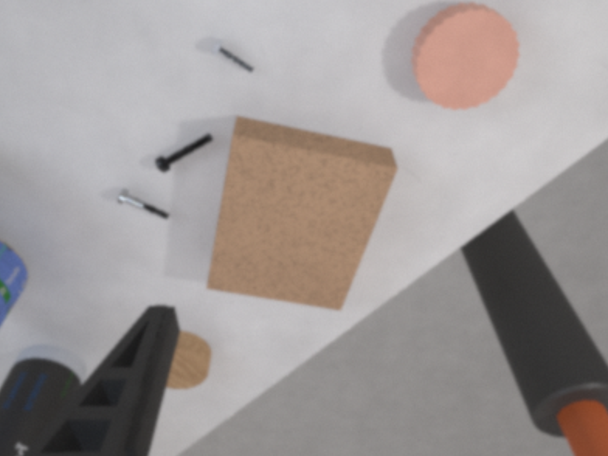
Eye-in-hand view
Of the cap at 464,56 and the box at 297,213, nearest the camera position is the cap.
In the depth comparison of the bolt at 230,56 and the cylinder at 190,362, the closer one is the bolt.
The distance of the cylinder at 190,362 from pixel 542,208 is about 124.3 cm.
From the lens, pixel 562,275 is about 155.6 cm away.
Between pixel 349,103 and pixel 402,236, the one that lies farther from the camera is pixel 402,236.
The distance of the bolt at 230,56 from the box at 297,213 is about 10.8 cm.
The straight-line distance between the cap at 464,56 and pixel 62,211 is 29.6 cm.
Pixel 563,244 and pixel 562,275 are 12.8 cm apart.
